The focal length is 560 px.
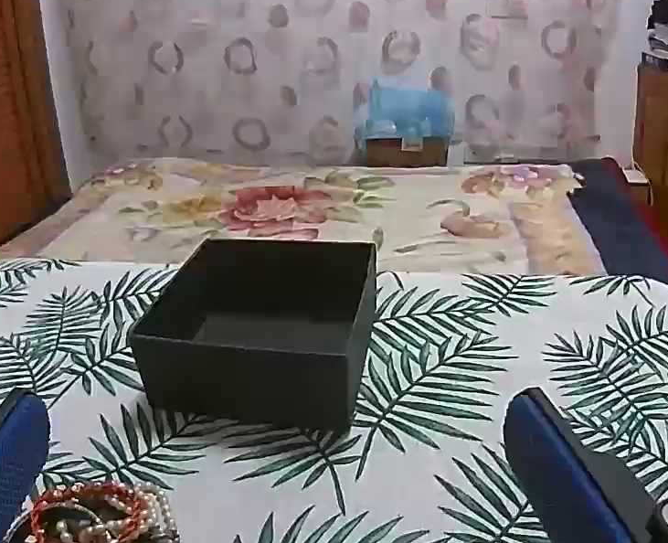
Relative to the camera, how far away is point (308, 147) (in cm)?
224.8

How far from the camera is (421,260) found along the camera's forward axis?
3.555ft

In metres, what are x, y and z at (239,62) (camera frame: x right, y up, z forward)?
(-0.364, 0.827, 2.105)

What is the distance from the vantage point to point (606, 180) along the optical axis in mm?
1362

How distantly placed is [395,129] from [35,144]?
4.208 ft

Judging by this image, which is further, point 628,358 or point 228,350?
point 628,358

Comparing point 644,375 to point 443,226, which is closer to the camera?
point 644,375

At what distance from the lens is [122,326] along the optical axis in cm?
41.1

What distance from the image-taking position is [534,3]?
187.4 centimetres

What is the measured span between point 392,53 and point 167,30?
90.9cm

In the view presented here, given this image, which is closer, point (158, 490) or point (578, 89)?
point (158, 490)

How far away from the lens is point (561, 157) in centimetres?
210.7

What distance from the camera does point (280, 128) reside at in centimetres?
222.1

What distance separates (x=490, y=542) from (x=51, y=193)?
1527 millimetres

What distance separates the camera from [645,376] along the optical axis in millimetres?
327

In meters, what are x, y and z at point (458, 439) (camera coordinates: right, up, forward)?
(0.070, -0.093, 0.300)

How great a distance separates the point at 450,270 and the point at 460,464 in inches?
30.56

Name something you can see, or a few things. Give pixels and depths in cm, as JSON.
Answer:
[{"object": "leaf-print bench", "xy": [555, 355], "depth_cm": 35.7}, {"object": "square matte black box", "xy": [258, 332], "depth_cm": 40.0}, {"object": "leaf-print worktop", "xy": [600, 355], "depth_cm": 35.1}]
